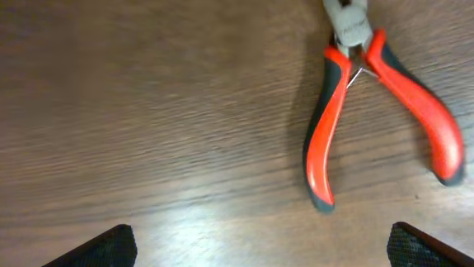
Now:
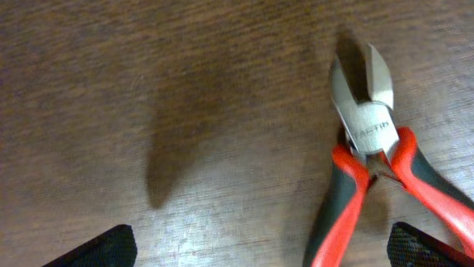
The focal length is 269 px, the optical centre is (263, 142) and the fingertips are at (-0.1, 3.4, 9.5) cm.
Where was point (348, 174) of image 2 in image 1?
[335, 63]
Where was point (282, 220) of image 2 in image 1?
[286, 118]
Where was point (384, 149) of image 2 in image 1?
[361, 43]
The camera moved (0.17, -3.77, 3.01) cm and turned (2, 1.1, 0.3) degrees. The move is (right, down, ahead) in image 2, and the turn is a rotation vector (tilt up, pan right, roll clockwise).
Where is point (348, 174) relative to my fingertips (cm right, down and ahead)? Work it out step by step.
Same point in image 1: (335, 63)
Lens distortion: small
With the camera's turn undone = (335, 63) rotated by (-2, -1.1, -0.3) degrees = (328, 73)
Disparity in y = 73 - 174 = -101 px
Pixels from centre = 73 - 142 = -69 px
Depth = (focal length · move down - pixels from centre · move ahead) / disparity = (269 · (-3.77) - (-69) · 3.01) / (-101) = (-1014.13 - (-207.69)) / (-101) = -806.44 / (-101) = 8.0 cm
Right of the camera = (x - centre x) · depth / focal length = (348 - 263) · 8.0 / 269 = 2.5 cm
Down from the camera = (y - centre y) · depth / focal length = (174 - 142) · 8.0 / 269 = 1.0 cm
Offset = (right, down, depth) - fingertips = (2.5, 1.0, 8.0) - (-0.1, 3.4, 9.5) = (2.6, -2.4, -1.5) cm
Between the fingers? no
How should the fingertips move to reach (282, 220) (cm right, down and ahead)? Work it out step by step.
Same point in image 1: (286, 118)
Lens distortion: small
With the camera's turn undone = (286, 118) rotated by (-2, -1.1, -0.3) degrees = (281, 127)
Disparity in y = 127 - 220 = -93 px
Pixels from centre = 127 - 142 = -15 px
Depth = (focal length · move down - pixels from centre · move ahead) / disparity = (269 · (-3.77) - (-15) · 3.01) / (-93) = (-1014.13 - (-45.15)) / (-93) = -968.98 / (-93) = 10.4 cm
Right of the camera = (x - centre x) · depth / focal length = (282 - 263) · 10.4 / 269 = 0.7 cm
Down from the camera = (y - centre y) · depth / focal length = (220 - 142) · 10.4 / 269 = 3.0 cm
Offset = (right, down, depth) - fingertips = (0.7, 3.0, 10.4) - (-0.1, 3.4, 9.5) = (0.8, -0.4, 0.9) cm
Between the fingers? maybe
